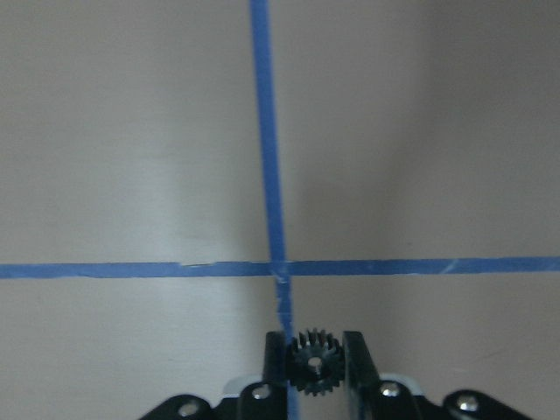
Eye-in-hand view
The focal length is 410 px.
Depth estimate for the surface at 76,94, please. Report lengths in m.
0.236
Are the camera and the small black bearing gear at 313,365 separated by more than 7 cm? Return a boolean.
true
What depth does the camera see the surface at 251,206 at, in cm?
24.7
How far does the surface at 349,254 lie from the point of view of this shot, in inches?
9.9
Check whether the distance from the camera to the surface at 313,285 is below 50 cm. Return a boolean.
true
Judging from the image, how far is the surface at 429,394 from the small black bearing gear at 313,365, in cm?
17.4
